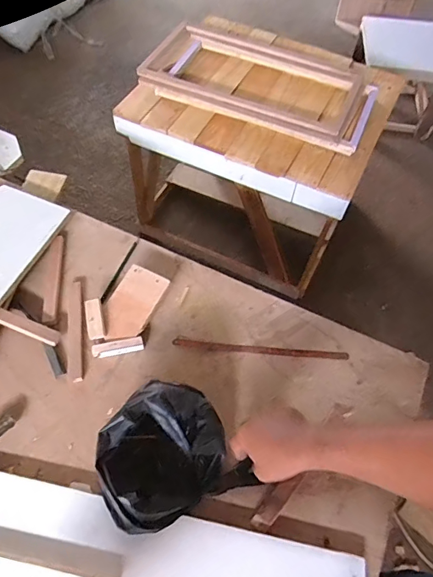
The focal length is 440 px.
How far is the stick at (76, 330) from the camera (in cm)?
79.9
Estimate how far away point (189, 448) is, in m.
0.559
